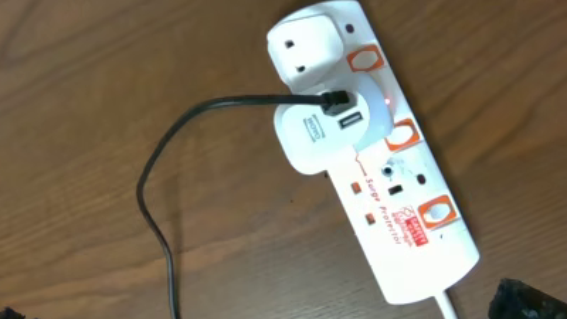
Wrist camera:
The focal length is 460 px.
Next, the distance between pixel <284, 301> and pixel <159, 36>. [cm] Digits only. 23.2
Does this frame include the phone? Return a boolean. False
